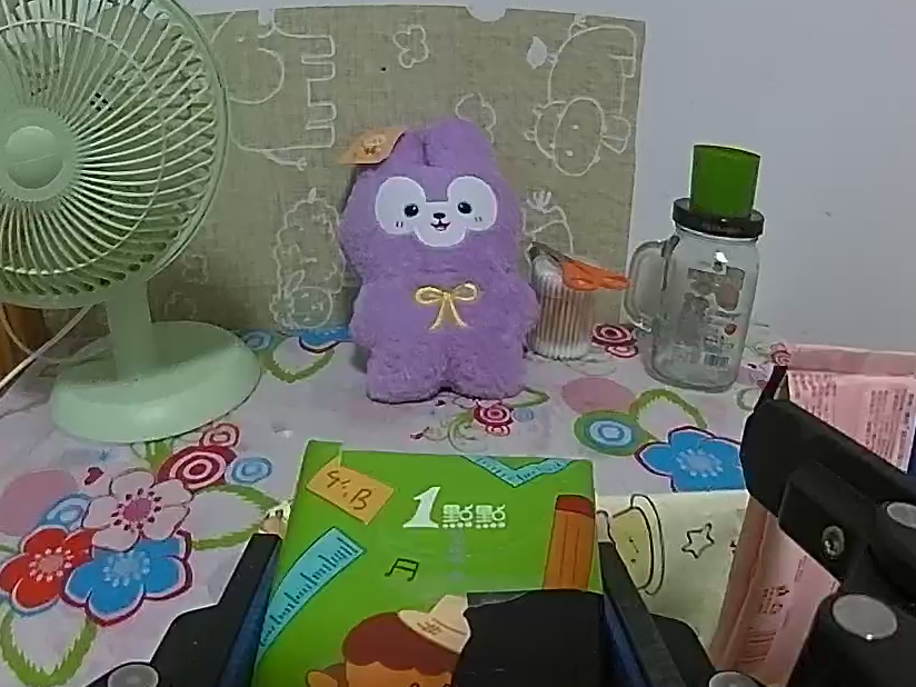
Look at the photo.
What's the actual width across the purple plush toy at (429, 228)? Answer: Roughly 11.7cm
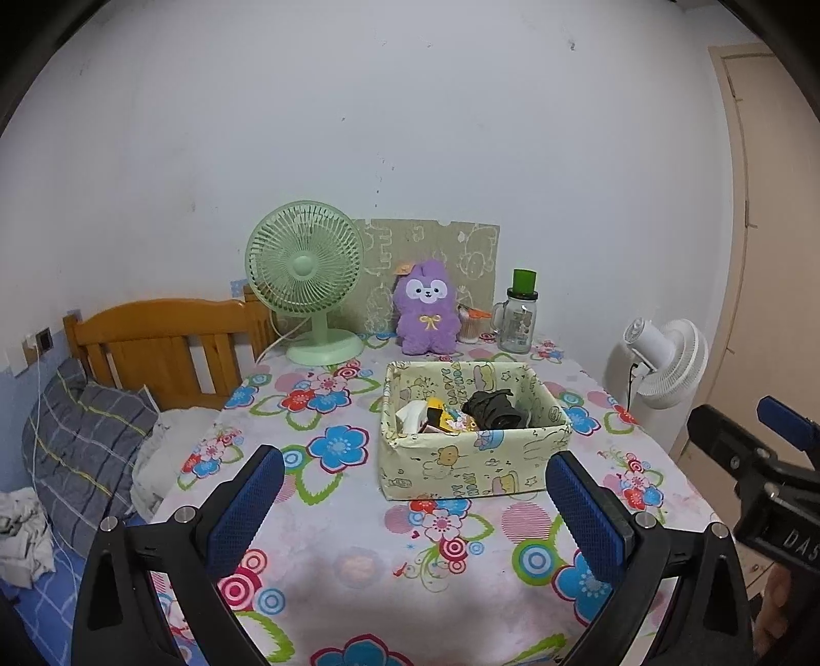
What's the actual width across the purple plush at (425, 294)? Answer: Roughly 12.6cm
